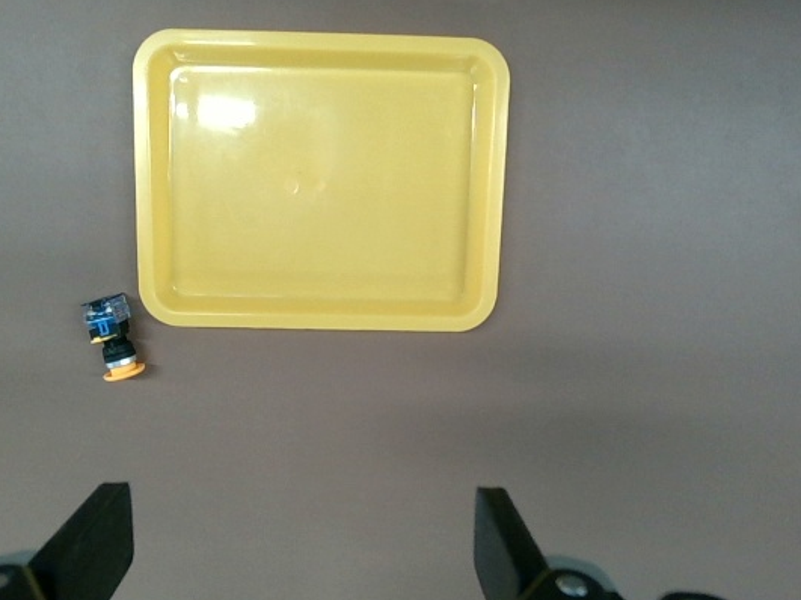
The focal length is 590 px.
Looking through the gripper camera, what's the vertical distance between the gripper's aim line and the yellow tray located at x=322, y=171? (in cm) It's 12.4 cm up.
In the direction the gripper is pointing, how far off is the yellow tray? (in cm) Looks like 40.6 cm.
